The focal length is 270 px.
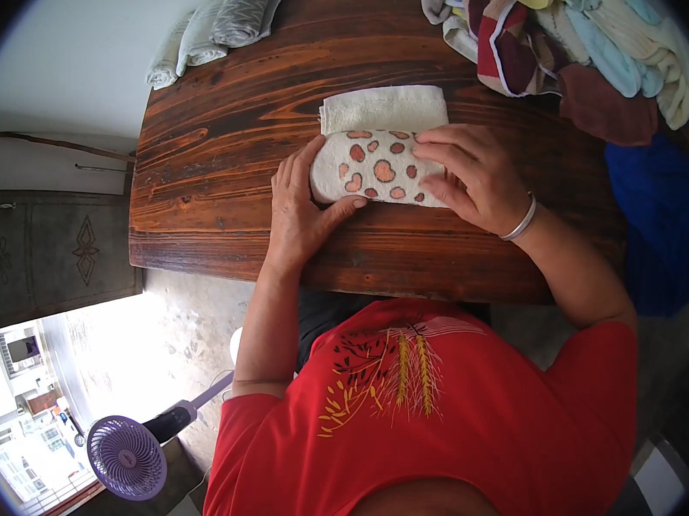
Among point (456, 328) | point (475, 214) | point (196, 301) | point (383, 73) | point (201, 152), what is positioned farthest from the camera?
point (196, 301)

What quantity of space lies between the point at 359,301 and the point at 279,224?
0.24m

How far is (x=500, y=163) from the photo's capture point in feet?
0.68

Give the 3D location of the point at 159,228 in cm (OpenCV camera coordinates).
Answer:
(-34.9, -5.8, 41.3)

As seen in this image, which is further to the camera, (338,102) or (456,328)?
(338,102)

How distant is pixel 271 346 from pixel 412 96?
371 mm

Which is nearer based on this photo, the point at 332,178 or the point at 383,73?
the point at 332,178

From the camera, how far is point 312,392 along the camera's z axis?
23.2 centimetres

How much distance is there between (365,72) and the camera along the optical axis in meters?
0.31

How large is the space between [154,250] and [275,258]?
0.32 meters

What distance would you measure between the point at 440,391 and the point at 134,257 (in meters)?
0.61

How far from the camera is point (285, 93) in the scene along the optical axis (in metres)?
0.33

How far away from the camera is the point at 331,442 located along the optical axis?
178 mm

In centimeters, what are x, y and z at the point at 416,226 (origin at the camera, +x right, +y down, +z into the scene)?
(8.5, -3.8, 30.9)

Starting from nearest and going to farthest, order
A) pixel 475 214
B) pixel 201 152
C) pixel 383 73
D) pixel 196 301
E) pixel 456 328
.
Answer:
1. pixel 475 214
2. pixel 456 328
3. pixel 383 73
4. pixel 201 152
5. pixel 196 301

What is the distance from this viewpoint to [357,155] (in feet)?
0.84

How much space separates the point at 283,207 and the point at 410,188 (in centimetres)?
13.7

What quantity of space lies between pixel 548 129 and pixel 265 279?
0.43 m

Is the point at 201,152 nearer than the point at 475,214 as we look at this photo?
No

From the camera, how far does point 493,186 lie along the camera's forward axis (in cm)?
20.4

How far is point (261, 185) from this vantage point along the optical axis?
0.35 metres

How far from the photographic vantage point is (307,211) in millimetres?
287

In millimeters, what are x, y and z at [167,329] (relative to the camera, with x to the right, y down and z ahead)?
(-1264, 504, 1540)
